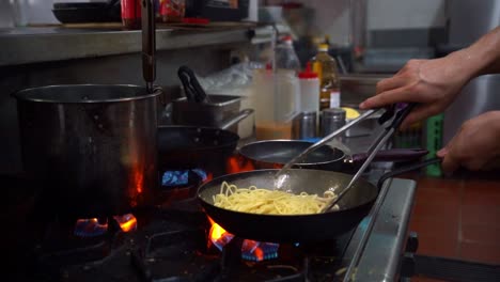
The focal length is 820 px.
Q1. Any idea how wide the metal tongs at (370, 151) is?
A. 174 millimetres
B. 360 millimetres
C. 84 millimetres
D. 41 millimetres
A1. C

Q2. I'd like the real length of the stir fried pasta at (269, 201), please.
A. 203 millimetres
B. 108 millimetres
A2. A

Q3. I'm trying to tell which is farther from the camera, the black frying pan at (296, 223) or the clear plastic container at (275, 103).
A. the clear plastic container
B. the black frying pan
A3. A

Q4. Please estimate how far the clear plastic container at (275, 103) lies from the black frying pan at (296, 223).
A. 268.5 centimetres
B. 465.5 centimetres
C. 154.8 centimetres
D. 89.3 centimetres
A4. D

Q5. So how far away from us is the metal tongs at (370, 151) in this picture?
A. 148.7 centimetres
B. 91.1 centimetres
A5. A

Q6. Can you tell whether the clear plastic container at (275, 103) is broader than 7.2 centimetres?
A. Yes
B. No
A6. A

